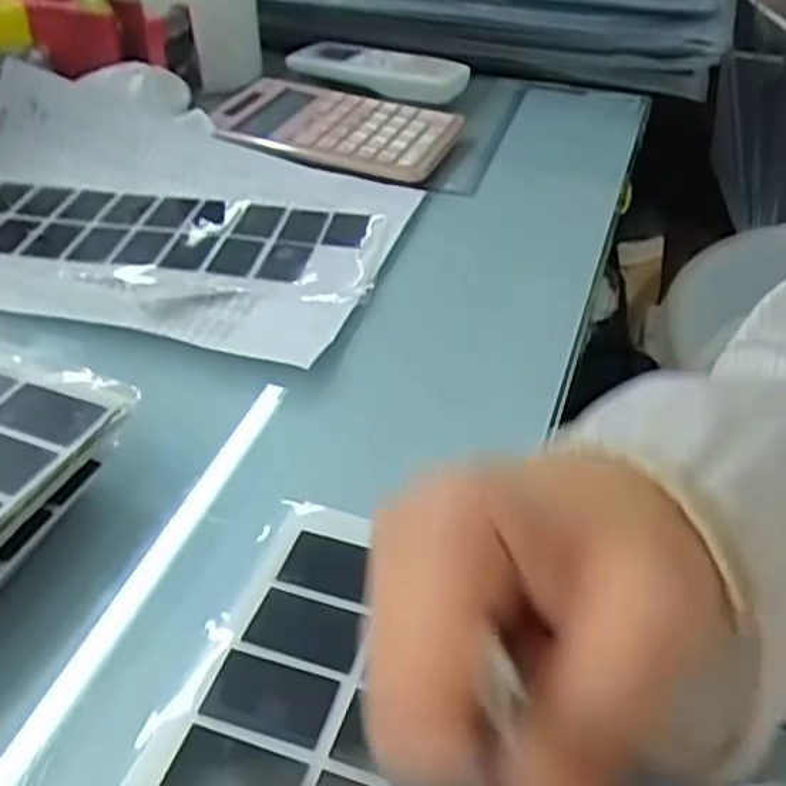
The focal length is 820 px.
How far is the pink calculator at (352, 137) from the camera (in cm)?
62.9
